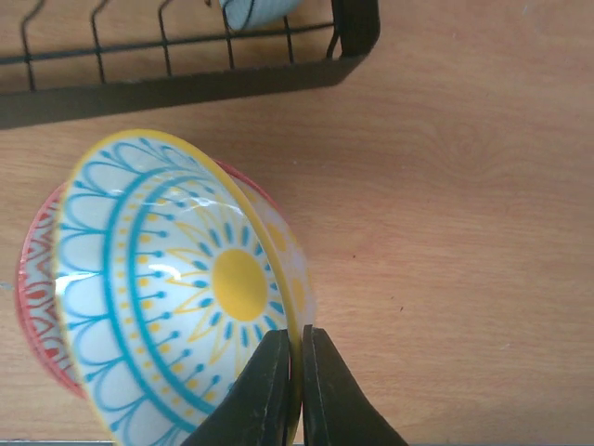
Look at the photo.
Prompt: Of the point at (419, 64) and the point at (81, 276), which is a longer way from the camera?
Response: The point at (419, 64).

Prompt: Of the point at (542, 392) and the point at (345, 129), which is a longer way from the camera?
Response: The point at (542, 392).

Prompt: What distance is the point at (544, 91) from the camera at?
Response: 27.2 cm.

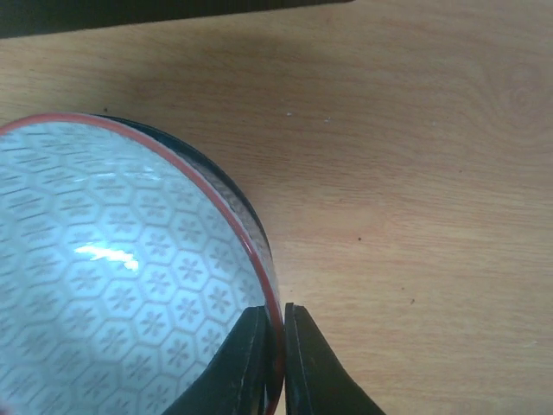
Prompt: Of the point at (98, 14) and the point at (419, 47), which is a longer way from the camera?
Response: The point at (419, 47).

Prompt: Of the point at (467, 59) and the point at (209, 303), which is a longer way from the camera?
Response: The point at (467, 59).

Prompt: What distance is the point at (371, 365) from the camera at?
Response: 20.3 cm.

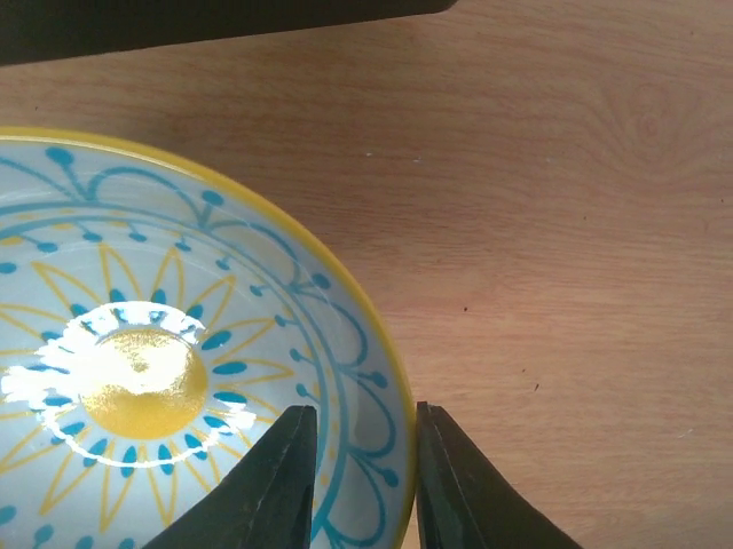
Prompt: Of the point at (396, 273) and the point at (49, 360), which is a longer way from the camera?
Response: The point at (396, 273).

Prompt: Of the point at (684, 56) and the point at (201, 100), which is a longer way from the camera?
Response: The point at (684, 56).

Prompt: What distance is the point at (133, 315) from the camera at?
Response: 13.2 cm.

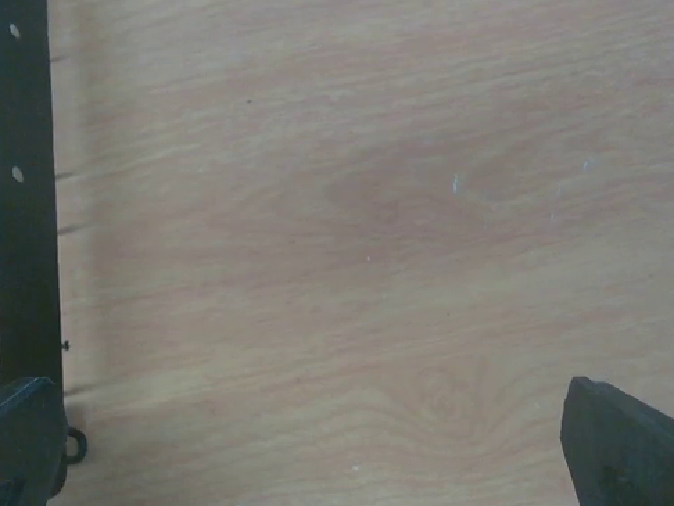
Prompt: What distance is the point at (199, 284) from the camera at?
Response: 29.3 cm.

